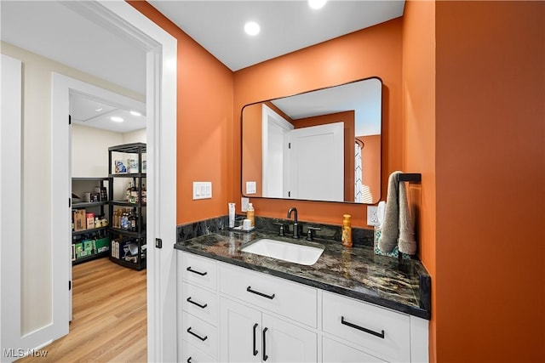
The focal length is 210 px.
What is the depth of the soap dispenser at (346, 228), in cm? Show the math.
Edges: (347, 214), (346, 246)
Physical size ≈ 20.9 cm
Size in pixels = √((347 - 346)² + (246 - 214)²) = 32 px
Depth = focal length × physical size / size in pixels = 210 × 20.9 / 32 = 137.2 cm
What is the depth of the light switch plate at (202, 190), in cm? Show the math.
Edges: (192, 190), (212, 190)
Physical size ≈ 14.8 cm
Size in pixels = 212 - 192 = 20 px
Depth = focal length × physical size / size in pixels = 210 × 14.8 / 20 = 155.4 cm
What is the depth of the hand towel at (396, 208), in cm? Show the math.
Edges: (398, 171), (392, 251)
Physical size ≈ 34.7 cm
Size in pixels = √((398 - 392)² + (251 - 171)²) = 80 px
Depth = focal length × physical size / size in pixels = 210 × 34.7 / 80 = 91.1 cm
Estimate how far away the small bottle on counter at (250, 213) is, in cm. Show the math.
Edges: (250, 202), (251, 227)
Physical size ≈ 20.2 cm
Size in pixels = √((251 - 250)² + (227 - 202)²) = 25 px
Depth = focal length × physical size / size in pixels = 210 × 20.2 / 25 = 169.7 cm
